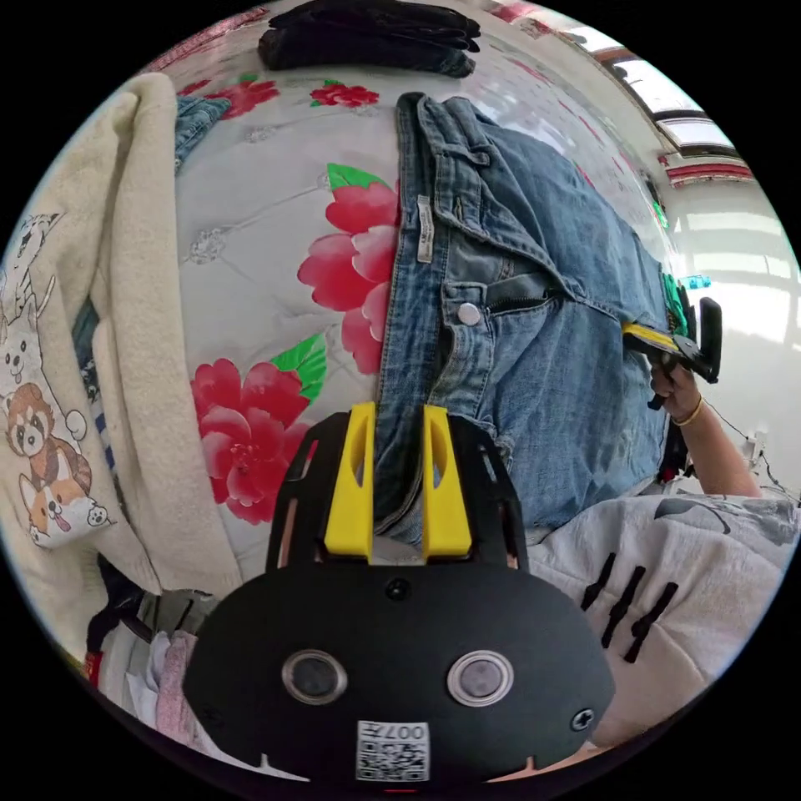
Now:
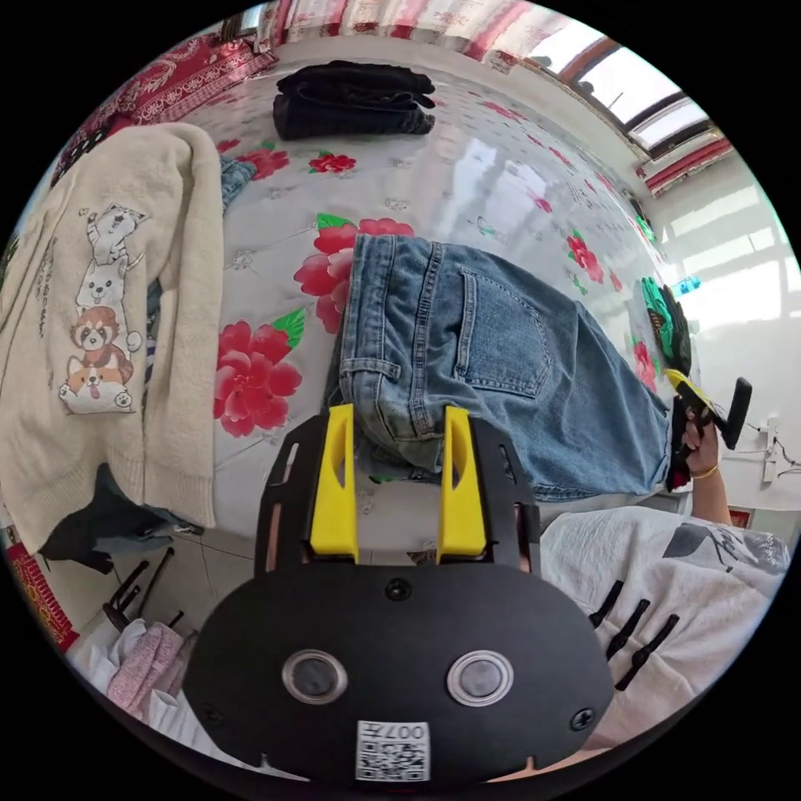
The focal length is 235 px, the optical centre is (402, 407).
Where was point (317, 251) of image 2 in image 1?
[332, 228]
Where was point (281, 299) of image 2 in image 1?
[281, 317]
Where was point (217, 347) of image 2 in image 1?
[193, 405]
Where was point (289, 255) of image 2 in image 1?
[285, 235]
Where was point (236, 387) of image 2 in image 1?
[237, 461]
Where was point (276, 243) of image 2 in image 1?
[262, 214]
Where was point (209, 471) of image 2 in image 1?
[233, 564]
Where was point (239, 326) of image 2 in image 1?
[219, 367]
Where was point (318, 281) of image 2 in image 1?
[339, 284]
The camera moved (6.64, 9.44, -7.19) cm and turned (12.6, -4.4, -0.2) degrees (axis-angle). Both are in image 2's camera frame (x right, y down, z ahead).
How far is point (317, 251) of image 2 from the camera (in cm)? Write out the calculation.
In image 1: (332, 228)
Lens distortion: too large to triangulate
Estimated depth ≈ 24.5 cm
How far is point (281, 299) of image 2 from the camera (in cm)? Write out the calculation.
In image 1: (281, 317)
Lens distortion: too large to triangulate
Estimated depth ≈ 23.2 cm
